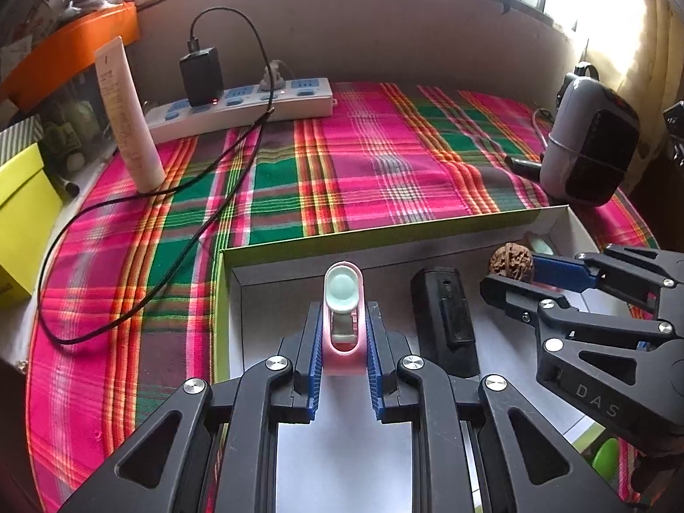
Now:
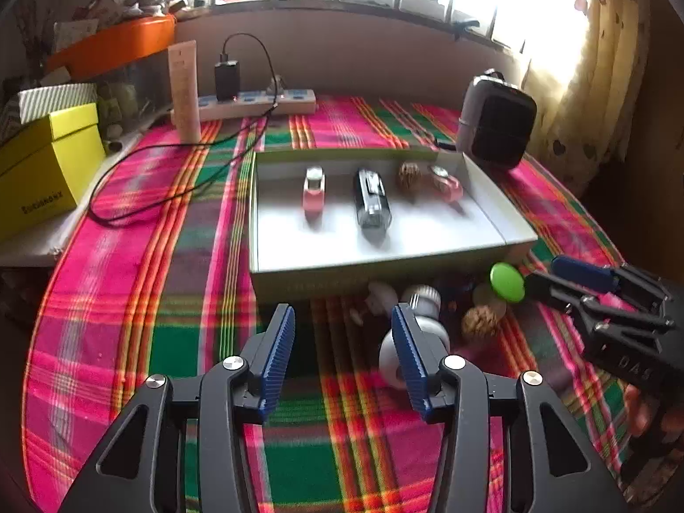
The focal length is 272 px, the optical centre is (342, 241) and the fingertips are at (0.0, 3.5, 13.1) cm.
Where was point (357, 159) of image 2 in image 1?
[417, 240]
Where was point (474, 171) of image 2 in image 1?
[580, 235]
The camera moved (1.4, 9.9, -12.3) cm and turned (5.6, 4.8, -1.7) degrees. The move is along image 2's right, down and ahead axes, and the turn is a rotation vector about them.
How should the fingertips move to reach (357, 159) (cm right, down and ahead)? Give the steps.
In image 1: (417, 240)
Lens distortion: small
With the camera's turn undone = (417, 240) rotated by (-5.6, -4.8, 1.7) degrees = (393, 268)
Shift in y = 268 - 159 = 109 px
Pixels from centre = 268 - 241 = 27 px
Depth = (focal length * move down - pixels from centre * move ahead) / shift = (272 * 9.9 - 27 * (-12.3)) / 109 = (2692.8 - (-332.1)) / 109 = 3024.9 / 109 = 27.8 cm
Right of the camera ≈ 1.6 cm
Down from the camera ≈ -8.6 cm
From the fingertips = (right, down, depth) - fingertips = (1.6, -8.6, 27.8) - (0.0, 3.5, 13.1) = (1.6, -12.1, 14.7) cm
Would the fingertips close on that exact spot? no
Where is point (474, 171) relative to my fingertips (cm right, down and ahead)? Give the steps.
In image 1: (580, 235)
Lens distortion: too large to triangulate
Estimated depth ≈ 27.9 cm
Right of the camera ≈ 15.2 cm
Down from the camera ≈ -8.0 cm
From the fingertips = (right, down, depth) - fingertips = (15.2, -8.0, 27.9) - (0.0, 3.5, 13.1) = (15.2, -11.5, 14.8) cm
Would the fingertips close on that exact spot? no
